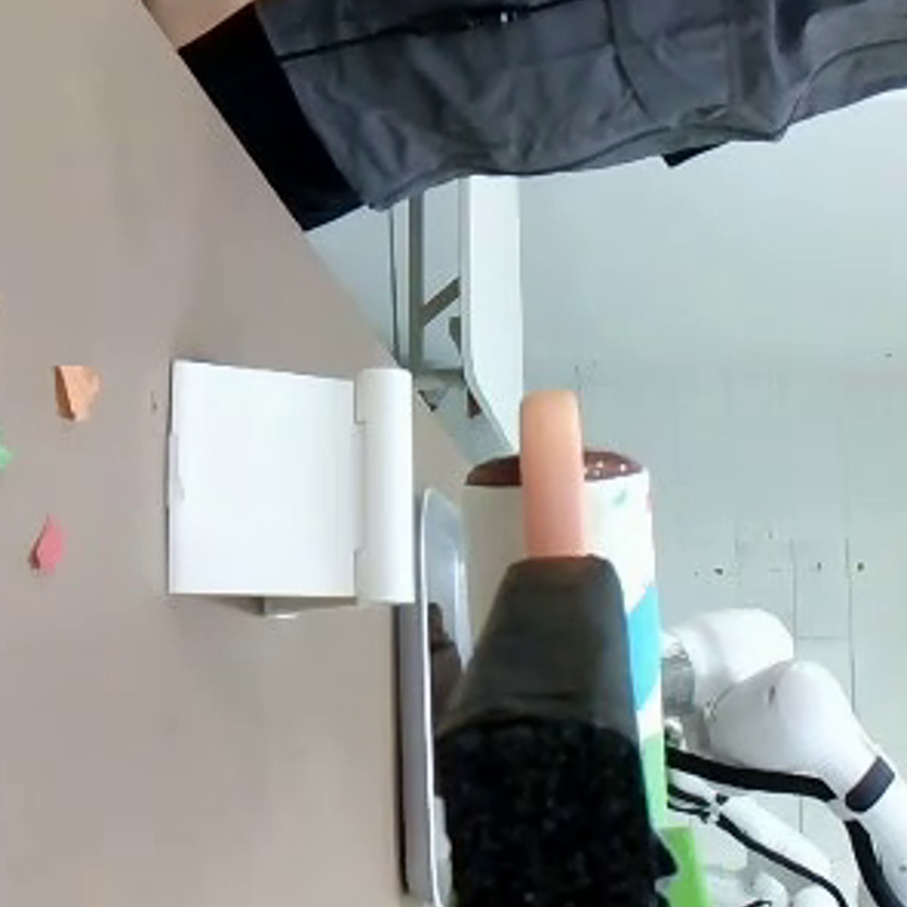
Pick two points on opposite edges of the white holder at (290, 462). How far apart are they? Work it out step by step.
Physical size ≈ 10.9 cm
Opposite edges: (170, 485), (413, 485)
Size in pixels = 413 − 170 = 243 px
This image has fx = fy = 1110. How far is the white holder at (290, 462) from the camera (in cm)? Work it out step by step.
Distance = focal length × physical size ÷ size in pixels = 1110 × 10.9 ÷ 243 = 49.8 cm
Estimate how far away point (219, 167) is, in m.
0.51
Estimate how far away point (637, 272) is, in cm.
356.3
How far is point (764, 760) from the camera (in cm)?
97.5
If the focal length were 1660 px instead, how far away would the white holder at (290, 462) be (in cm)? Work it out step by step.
Distance = focal length × physical size ÷ size in pixels = 1660 × 10.9 ÷ 243 = 74.5 cm
